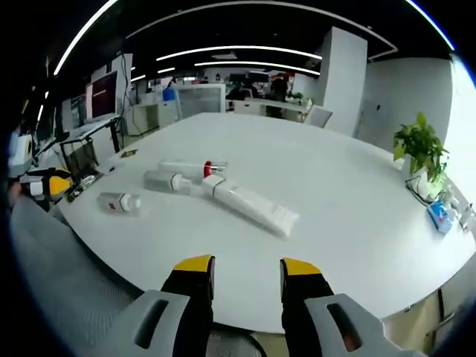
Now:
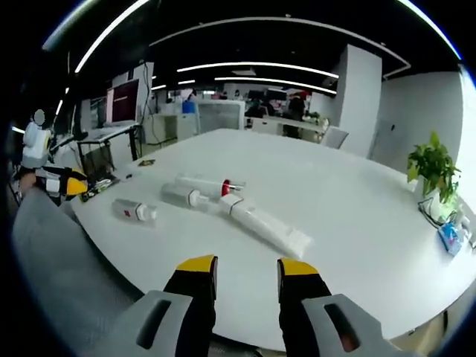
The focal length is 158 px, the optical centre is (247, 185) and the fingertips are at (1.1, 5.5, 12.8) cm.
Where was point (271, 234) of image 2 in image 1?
[255, 212]
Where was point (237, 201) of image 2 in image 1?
[220, 182]
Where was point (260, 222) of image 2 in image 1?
[243, 200]
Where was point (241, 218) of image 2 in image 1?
[224, 198]
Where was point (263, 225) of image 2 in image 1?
[247, 204]
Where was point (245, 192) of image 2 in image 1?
[227, 172]
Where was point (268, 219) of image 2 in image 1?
[251, 197]
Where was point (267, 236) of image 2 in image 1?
[251, 213]
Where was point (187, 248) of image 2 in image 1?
[173, 234]
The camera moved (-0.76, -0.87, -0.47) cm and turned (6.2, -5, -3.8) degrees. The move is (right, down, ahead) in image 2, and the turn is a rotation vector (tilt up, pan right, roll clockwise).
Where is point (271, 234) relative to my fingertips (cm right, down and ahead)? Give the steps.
In image 1: (255, 212)
Lens distortion: small
Corrected for the turn = (255, 212) rotated by (-6.2, 5, 3.8) degrees = (267, 231)
Parallax in x = 267 − 271 = -4 px, too small to triangulate
Depth by eye ≈ 24.6 cm
Right of the camera ≈ 3.8 cm
Down from the camera ≈ 8.0 cm
From the fingertips = (right, down, depth) − fingertips = (3.8, 8.0, 24.6) − (1.1, 5.5, 12.8) = (2.7, 2.5, 11.8) cm
If I closed now, would that point be between the fingertips? no
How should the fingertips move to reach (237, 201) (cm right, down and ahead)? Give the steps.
In image 1: (220, 182)
Lens distortion: small
Corrected for the turn = (220, 182) rotated by (-6.2, 5, 3.8) degrees = (234, 198)
Parallax in x = 234 − 237 = -3 px, too small to triangulate
Depth by eye ≈ 29.5 cm
Right of the camera = (x − centre x) × depth / focal length = (237 − 247) × 29.5 / 158 = -1.9 cm
Down from the camera = (y − centre y) × depth / focal length = (201 − 185) × 29.5 / 158 = 3.0 cm
From the fingertips = (right, down, depth) − fingertips = (-1.9, 3.0, 29.5) − (1.1, 5.5, 12.8) = (-3.0, -2.5, 16.7) cm
If I closed now, would that point be between the fingertips? no
